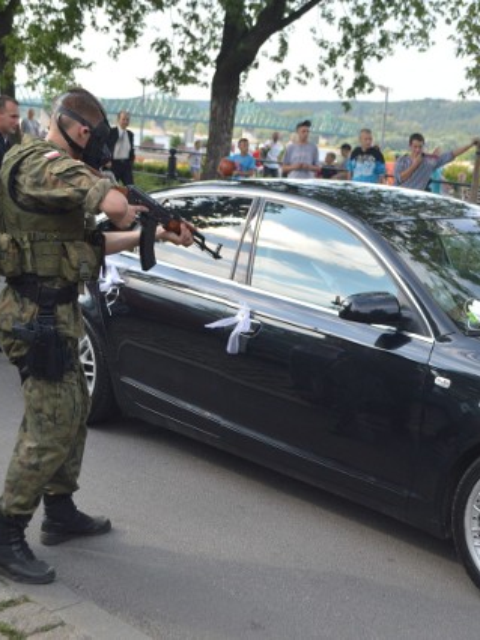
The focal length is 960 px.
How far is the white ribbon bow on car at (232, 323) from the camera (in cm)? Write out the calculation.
Edges: (207, 328), (247, 306)
Physical size ≈ 22.1 cm
Size in pixels = √((247 - 207)² + (328 - 306)²) = 46 px
Depth = focal length · physical size / size in pixels = 960 · 22.1 / 46 = 461.2 cm
